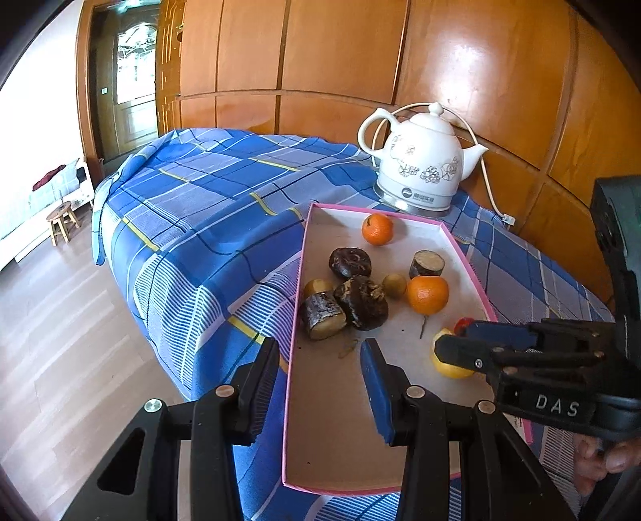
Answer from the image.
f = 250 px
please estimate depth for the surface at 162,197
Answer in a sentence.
Along the camera's viewing axis, the surface at 162,197 is 35.6 centimetres out.
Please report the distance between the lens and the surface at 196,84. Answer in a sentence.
In this image, the depth of the surface at 196,84 is roughly 75.6 centimetres.
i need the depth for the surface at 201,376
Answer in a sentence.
Relative to the camera, the surface at 201,376 sits at a depth of 16.4 centimetres.
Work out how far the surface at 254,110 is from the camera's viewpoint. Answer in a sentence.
The surface at 254,110 appears at a camera distance of 69.1 centimetres.
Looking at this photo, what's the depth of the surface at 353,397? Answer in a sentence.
Along the camera's viewing axis, the surface at 353,397 is 16.1 centimetres out.
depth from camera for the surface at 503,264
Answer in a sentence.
Measured from the camera, the surface at 503,264 is 31.0 centimetres away.
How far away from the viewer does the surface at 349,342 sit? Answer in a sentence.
The camera is separated from the surface at 349,342 by 19.5 centimetres.
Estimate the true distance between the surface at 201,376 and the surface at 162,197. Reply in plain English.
Straight-line distance, the surface at 201,376 to the surface at 162,197: 34.8 centimetres.
